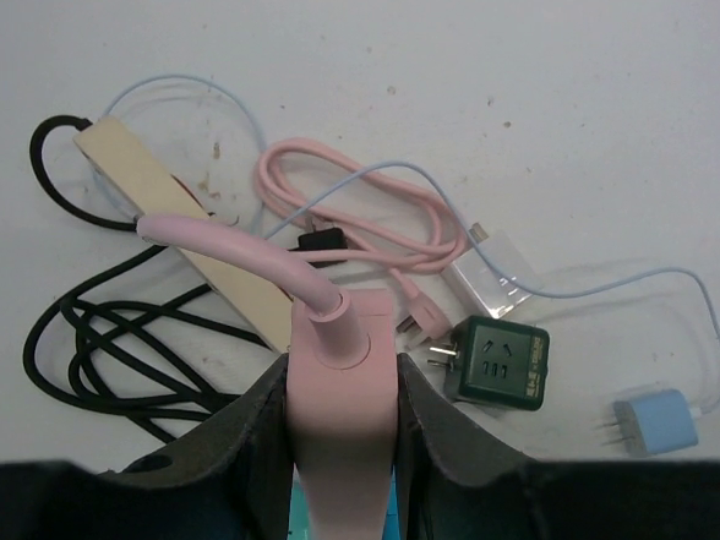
Is the point at (x=707, y=102) in front of the point at (x=54, y=282), as seen from the camera? Write 1 for yes and 0 for no. Answer: 0
If you measured straight from the point at (x=54, y=282) to the point at (x=305, y=184) with a ruler, what would you get? [cm] Round it. Answer: 21 centimeters
Am I right that the point at (x=491, y=22) is closer to the camera than the point at (x=412, y=194), or not? Write 1 for yes and 0 for no. Answer: 0
For this image, is the point at (x=337, y=305) less than 4 centimeters away from the camera? Write 1 for yes and 0 for no. Answer: 0
Say the depth of the point at (x=305, y=184). [cm] Round it. Answer: 40 centimeters
